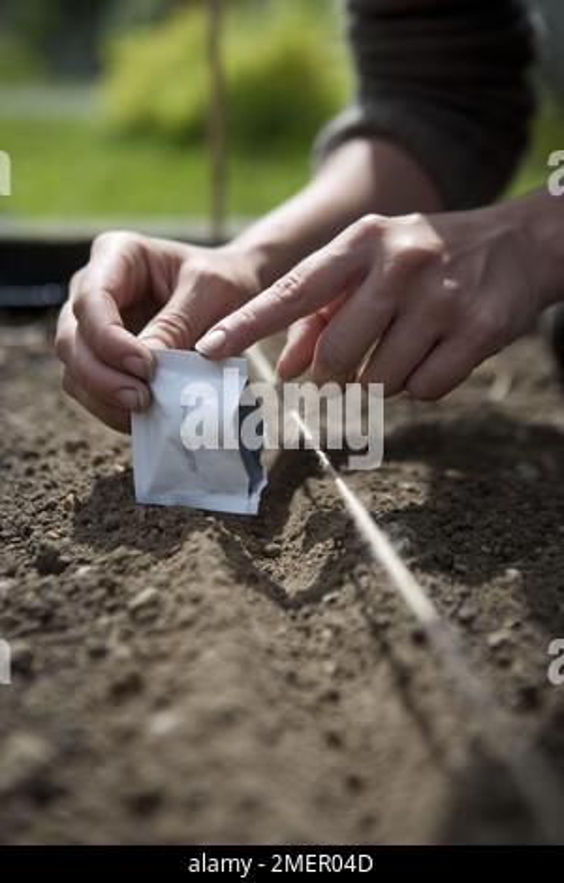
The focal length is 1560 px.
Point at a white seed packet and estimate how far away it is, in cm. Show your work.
Location: (183, 436)
Opposite edges: (183, 350), (205, 508)
Span in the image = √((205 - 183)² + (508 - 350)²) = 160 px
Actual span ≈ 6.8 cm
Depth = focal length × actual span / span in the image = 1560 × 6.8 / 160 = 66.3 cm
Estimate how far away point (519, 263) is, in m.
0.722
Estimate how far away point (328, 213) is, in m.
0.847
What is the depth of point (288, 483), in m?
0.746
